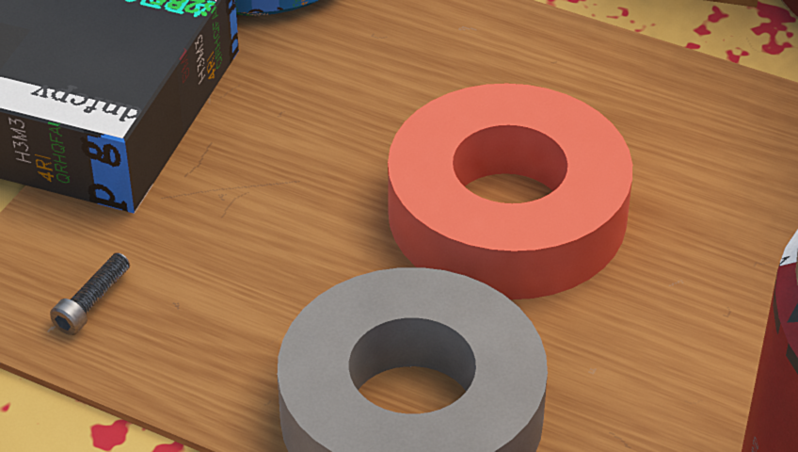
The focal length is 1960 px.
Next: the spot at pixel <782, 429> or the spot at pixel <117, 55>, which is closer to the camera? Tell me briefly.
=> Should be the spot at pixel <782, 429>.
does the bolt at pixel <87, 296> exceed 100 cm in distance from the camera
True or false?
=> false
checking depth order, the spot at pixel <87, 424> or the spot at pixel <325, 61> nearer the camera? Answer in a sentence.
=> The nearer one is the spot at pixel <87, 424>.
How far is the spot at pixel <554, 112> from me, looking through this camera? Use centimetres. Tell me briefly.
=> 55.8 cm.
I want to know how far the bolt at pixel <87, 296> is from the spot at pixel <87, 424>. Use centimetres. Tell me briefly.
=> Estimated: 3.8 cm.
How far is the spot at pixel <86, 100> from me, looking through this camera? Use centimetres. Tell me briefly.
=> 54.7 cm, roughly.
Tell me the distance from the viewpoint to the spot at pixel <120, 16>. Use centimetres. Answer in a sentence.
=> I'd estimate 57.3 cm.
